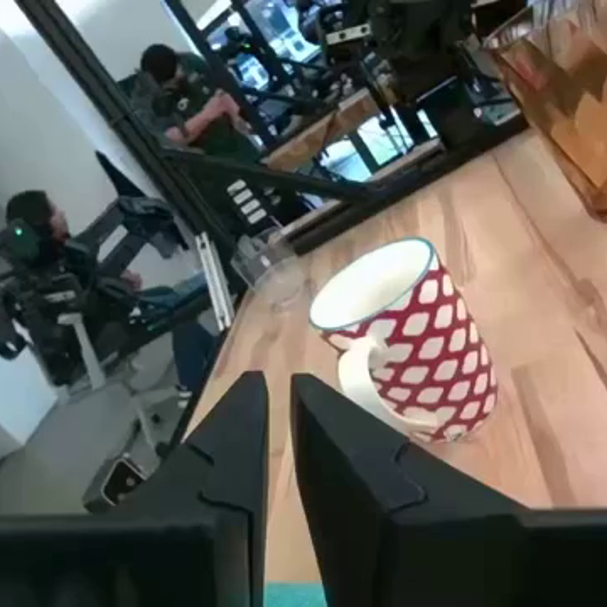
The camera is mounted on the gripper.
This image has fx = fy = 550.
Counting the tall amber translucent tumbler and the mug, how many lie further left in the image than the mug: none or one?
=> none
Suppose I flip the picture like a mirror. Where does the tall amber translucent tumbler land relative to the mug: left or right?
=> left
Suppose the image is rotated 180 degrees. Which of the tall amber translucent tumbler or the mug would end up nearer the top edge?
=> the mug
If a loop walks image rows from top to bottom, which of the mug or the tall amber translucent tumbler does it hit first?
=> the tall amber translucent tumbler
